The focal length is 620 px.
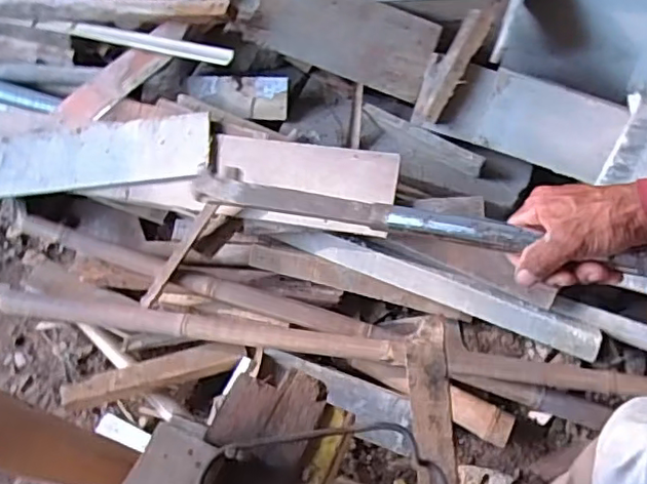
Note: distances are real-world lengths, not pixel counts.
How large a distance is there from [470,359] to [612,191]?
2.763ft

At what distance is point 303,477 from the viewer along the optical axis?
1.741 feet

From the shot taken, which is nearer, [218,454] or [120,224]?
[218,454]

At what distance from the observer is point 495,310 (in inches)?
51.19

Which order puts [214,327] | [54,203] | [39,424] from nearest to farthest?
[39,424] → [214,327] → [54,203]

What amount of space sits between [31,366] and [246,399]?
1164 mm

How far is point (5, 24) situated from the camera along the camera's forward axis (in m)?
1.888

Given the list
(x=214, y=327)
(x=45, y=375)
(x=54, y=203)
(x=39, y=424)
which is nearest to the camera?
(x=39, y=424)

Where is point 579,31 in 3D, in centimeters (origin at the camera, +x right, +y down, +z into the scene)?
(58.7, -48.3, 135.1)

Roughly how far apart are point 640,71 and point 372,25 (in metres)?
0.626

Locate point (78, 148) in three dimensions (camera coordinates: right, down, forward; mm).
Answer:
(-600, -233, 1550)

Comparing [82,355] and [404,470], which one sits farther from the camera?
[82,355]

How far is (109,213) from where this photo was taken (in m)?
1.657

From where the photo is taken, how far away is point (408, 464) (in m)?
1.333

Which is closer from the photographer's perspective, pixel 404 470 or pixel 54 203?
pixel 404 470

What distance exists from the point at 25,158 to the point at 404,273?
99.9 centimetres

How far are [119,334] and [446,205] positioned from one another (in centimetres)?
79.3

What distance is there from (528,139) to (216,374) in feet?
2.858

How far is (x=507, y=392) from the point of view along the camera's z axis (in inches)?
50.56

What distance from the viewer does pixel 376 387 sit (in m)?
1.325

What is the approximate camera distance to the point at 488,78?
1.404m

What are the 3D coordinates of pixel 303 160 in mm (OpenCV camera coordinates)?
(-43, -181, 1363)

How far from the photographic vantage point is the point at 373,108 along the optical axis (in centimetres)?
153.8
